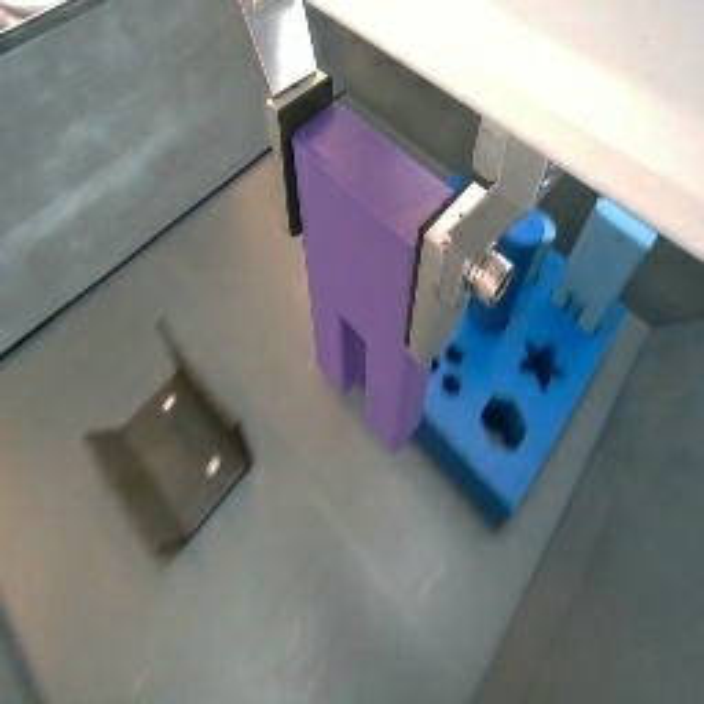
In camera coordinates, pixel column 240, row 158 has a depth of 608mm.
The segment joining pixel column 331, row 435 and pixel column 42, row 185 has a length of 396mm.
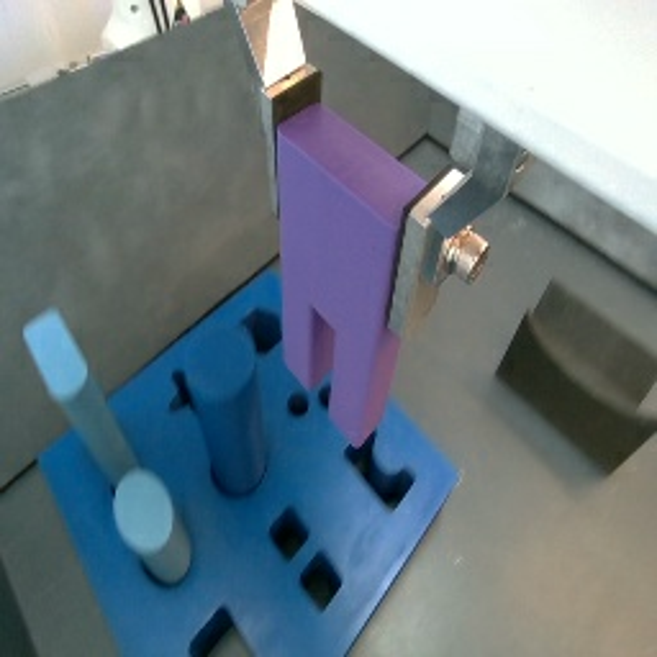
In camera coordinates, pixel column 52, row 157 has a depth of 349mm.
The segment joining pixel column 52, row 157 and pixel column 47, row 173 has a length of 11mm.
